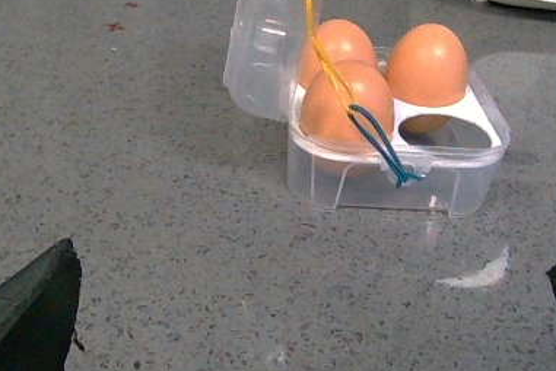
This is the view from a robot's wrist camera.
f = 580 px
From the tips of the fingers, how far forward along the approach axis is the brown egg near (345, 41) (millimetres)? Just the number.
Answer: 194
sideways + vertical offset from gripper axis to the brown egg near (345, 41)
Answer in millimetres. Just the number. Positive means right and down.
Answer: 31, 32
